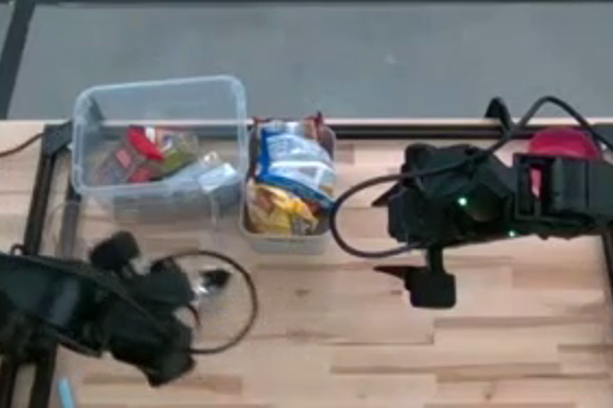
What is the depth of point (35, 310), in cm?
64.8
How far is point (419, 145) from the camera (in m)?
0.795
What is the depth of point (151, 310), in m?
0.783
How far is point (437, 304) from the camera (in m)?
0.768
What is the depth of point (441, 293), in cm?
77.0
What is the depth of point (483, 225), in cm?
72.5
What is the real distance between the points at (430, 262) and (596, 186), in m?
0.203
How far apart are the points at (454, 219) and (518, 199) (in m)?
0.088
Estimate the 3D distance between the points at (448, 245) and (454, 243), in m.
0.011
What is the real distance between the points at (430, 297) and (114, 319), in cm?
33.3
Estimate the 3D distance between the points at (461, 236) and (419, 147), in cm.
11.9
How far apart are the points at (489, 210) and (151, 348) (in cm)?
36.1
